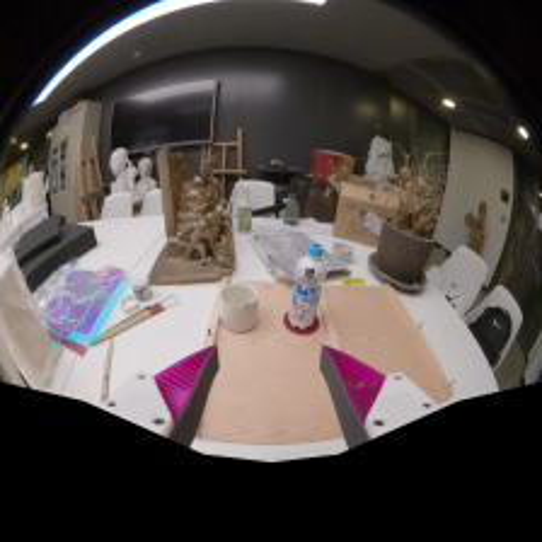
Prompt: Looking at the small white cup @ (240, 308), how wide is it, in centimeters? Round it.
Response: It measures about 8 cm.

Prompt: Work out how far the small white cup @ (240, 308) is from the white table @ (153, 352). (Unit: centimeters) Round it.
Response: ~22 cm

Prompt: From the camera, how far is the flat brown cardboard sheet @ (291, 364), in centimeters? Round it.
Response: I'd say 41 cm.

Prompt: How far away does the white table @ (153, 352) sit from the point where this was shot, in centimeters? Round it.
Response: Maybe 38 cm.

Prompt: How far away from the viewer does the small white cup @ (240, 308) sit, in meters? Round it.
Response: I'd estimate 0.43 m.

